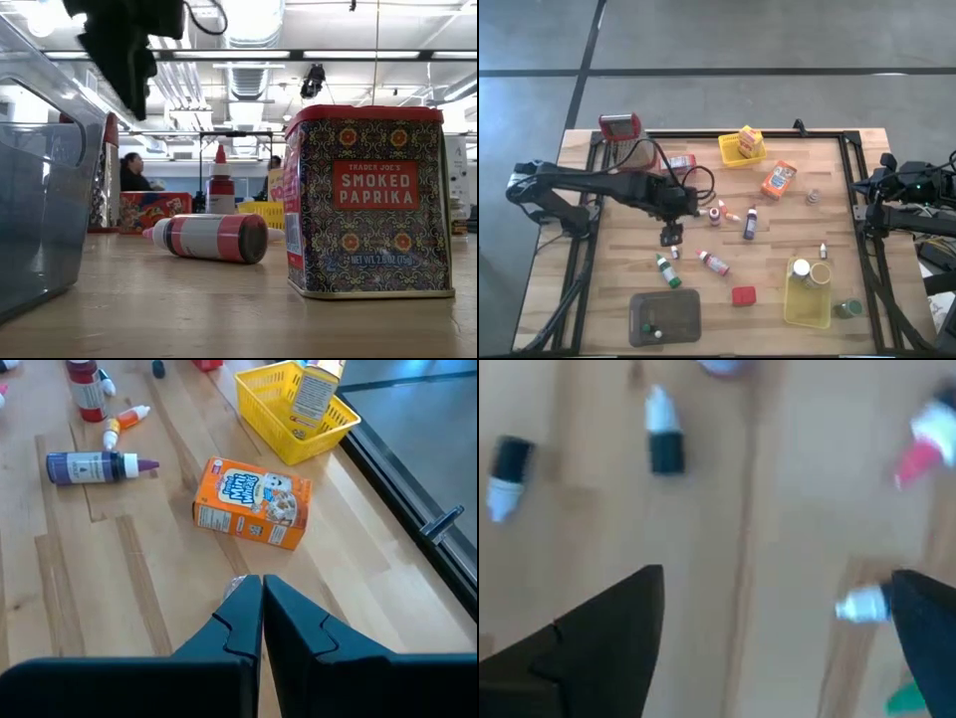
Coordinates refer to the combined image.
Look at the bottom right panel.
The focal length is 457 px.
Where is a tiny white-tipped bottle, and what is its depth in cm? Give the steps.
Location: (860, 607)
Opposite edges: (863, 587), (863, 622)
Span in pixels = 622 - 587 = 35 px
Physical span ≈ 1.9 cm
Distance = focal length × physical span / span in pixels = 457 × 1.9 / 35 = 24.8 cm
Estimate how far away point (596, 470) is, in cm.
26.2
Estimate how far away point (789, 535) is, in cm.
25.7
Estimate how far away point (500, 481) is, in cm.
24.8
